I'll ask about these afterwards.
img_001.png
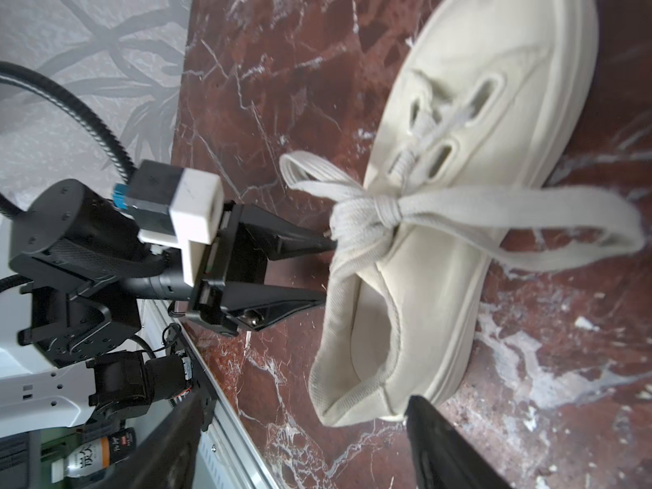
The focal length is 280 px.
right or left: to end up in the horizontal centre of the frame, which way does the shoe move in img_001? left
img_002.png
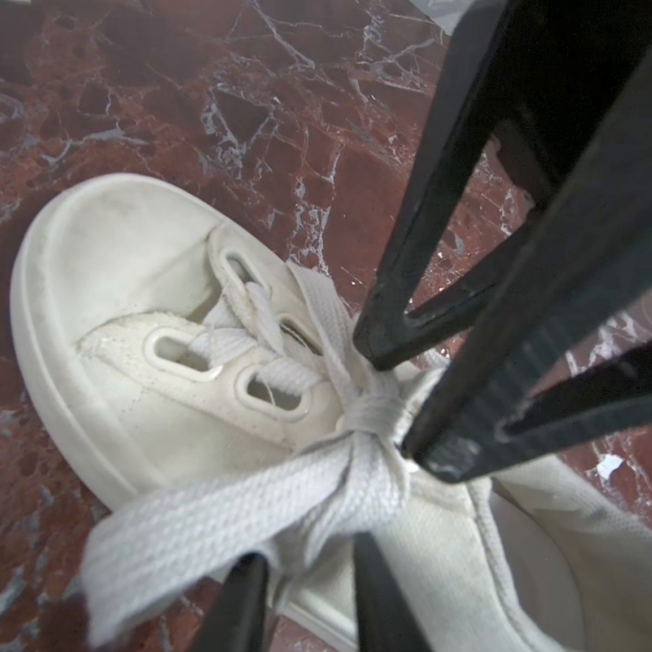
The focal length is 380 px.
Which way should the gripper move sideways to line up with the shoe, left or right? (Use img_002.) left
